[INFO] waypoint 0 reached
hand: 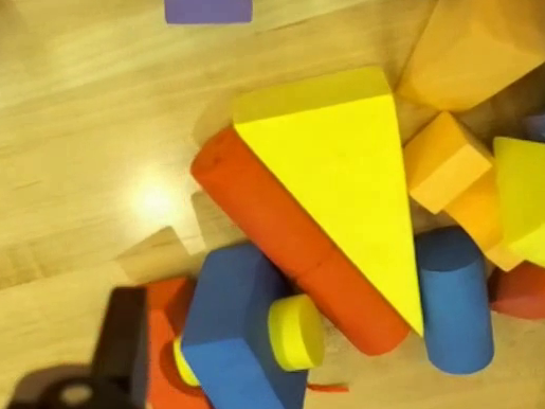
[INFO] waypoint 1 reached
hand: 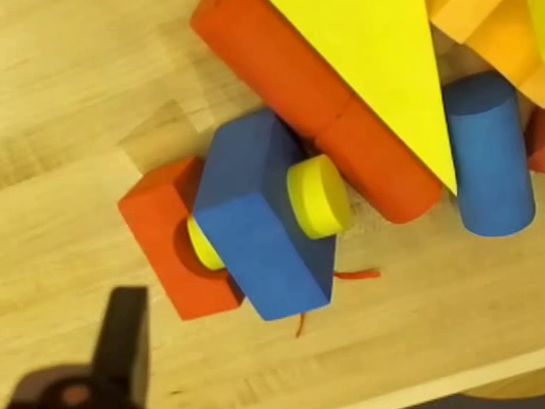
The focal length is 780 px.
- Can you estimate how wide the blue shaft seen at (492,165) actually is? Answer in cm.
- Approx. 3.4 cm.
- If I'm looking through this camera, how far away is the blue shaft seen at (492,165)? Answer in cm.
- Approx. 38.3 cm.
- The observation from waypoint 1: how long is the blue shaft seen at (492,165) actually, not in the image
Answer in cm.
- Approx. 8.4 cm.
